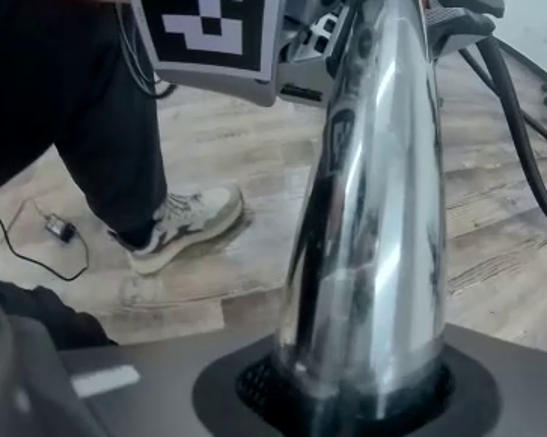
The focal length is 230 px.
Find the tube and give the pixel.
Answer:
(375,214)

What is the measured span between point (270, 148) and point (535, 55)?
8.553 ft

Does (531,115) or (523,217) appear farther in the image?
(531,115)

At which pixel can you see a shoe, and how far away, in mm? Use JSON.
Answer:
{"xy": [183, 220], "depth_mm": 462}

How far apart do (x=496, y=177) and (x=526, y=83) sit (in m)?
1.420

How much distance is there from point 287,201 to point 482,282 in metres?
0.496

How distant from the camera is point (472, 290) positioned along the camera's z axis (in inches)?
13.90

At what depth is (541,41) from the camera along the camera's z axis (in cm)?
70.6

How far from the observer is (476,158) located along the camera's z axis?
522 mm

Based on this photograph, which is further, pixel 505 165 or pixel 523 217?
pixel 505 165

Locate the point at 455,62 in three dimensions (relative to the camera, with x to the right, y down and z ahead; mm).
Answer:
(1064, -1002, 916)

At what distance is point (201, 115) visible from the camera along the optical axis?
764 mm

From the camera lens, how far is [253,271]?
1.538 feet

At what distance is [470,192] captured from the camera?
467mm

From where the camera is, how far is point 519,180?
0.453 meters

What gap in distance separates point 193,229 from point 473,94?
1.299 metres

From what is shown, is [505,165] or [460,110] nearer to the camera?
[505,165]

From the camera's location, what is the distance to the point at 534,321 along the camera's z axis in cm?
27.3

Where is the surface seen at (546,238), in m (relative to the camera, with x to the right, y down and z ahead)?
(0.756, 0.083, 0.345)
